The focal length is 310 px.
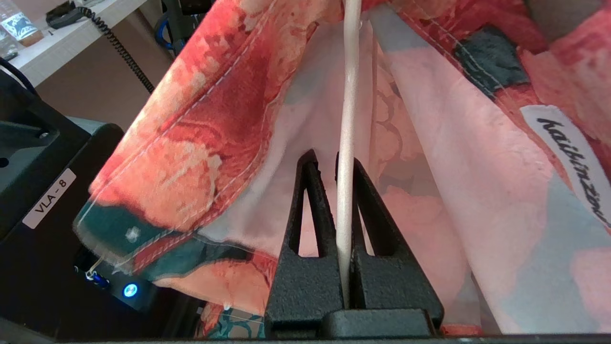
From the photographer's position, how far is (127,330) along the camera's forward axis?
0.309m
